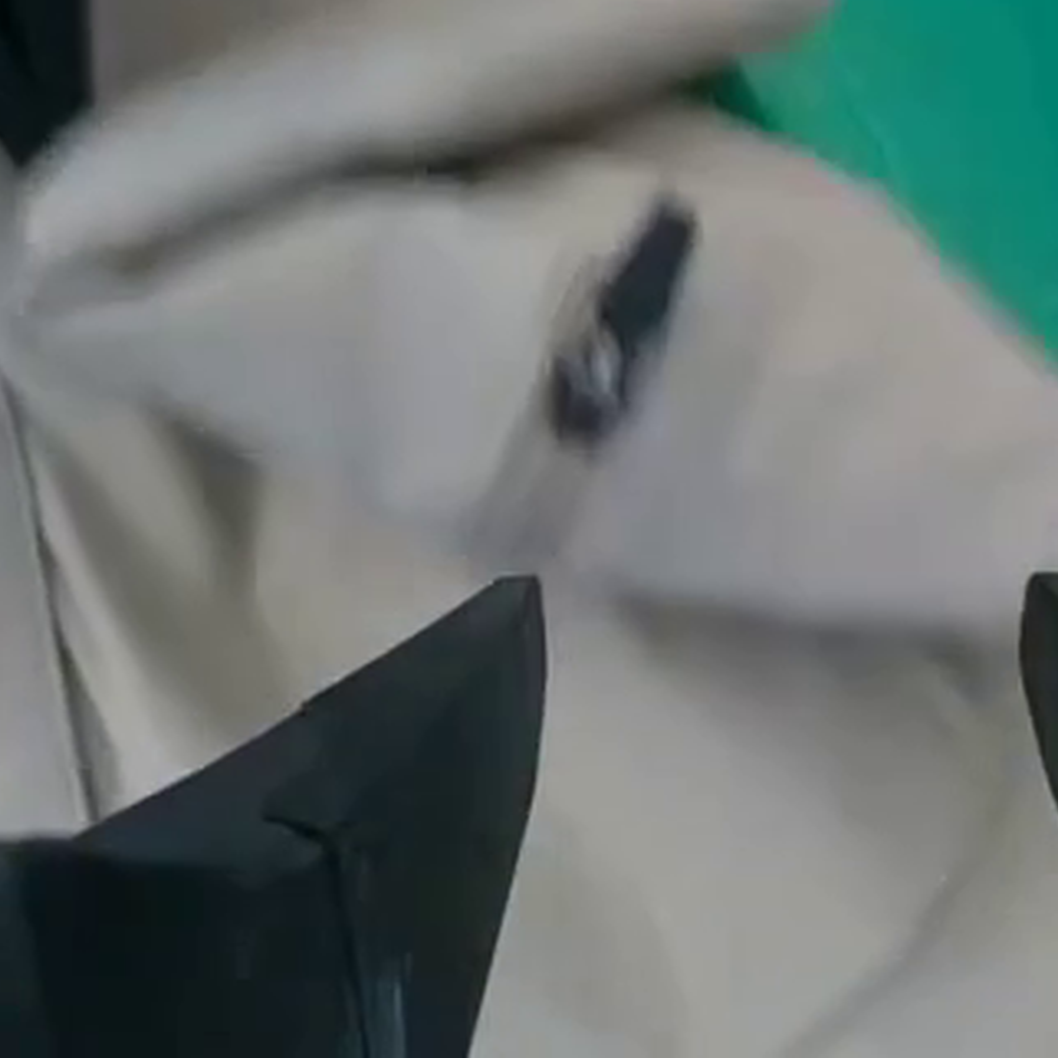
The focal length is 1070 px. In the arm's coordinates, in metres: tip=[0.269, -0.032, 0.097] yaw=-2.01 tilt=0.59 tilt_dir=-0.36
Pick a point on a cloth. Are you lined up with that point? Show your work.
Cloth: at (241, 336)
Spot straight below the gripper: (757, 681)
Offset right in the picture ≈ -0.090 m
Offset up in the picture ≈ 0.057 m
Picture right, in the arm's axes = (cos(yaw), sin(yaw)) = (cos(-2.01), sin(-2.01)) = (-0.425, -0.905)
Picture up, in the arm's axes = (-sin(yaw), cos(yaw)) = (0.905, -0.425)
Move = offset right × picture right + offset up × picture up = -0.090 × (-0.425, -0.905) + 0.057 × (0.905, -0.425) = (0.090, 0.057) m
Target = tip + move = (0.269, -0.032) + (0.090, 0.057) = (0.359, 0.025) m
Length of the move = √(0.090² + 0.057²) = 0.107 m
Lined up (within 0.02 m)? 0.107 ≥ 0.02, so no
